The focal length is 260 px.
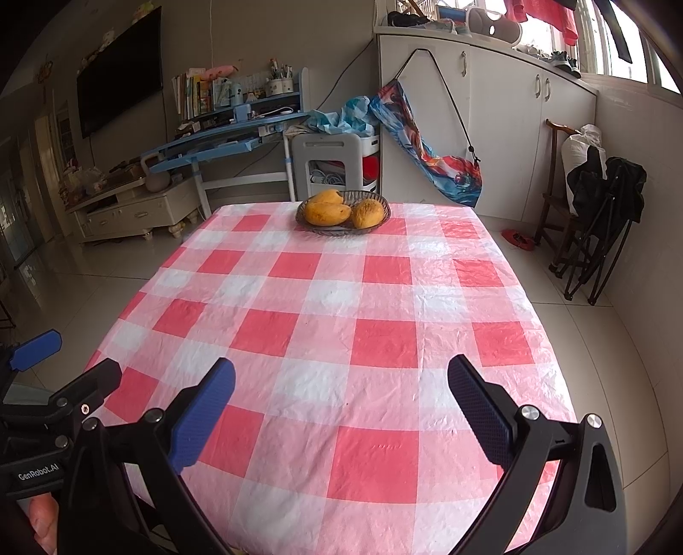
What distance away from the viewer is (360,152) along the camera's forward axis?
3.270ft

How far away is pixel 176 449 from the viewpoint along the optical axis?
5.5 cm

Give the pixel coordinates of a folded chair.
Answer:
(597, 222)

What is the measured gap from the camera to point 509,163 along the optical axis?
0.962 m

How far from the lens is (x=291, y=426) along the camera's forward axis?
6.52 inches

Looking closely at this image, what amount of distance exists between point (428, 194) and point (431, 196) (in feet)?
0.052

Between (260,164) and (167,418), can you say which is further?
(260,164)

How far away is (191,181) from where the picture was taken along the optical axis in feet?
4.269

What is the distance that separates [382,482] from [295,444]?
0.064 m

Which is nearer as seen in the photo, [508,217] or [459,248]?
[459,248]

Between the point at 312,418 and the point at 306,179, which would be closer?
the point at 312,418

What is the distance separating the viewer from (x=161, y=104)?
1.118 meters

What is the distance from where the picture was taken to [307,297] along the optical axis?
272mm

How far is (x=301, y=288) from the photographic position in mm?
283

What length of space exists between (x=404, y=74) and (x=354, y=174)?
523 millimetres

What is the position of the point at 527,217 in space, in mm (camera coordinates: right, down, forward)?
(995, -373, 1111)

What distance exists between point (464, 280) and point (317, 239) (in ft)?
0.665

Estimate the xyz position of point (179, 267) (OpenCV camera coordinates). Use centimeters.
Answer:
(-23.4, -2.8, 32.7)

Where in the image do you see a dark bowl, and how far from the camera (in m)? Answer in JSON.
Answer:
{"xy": [343, 228], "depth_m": 0.378}
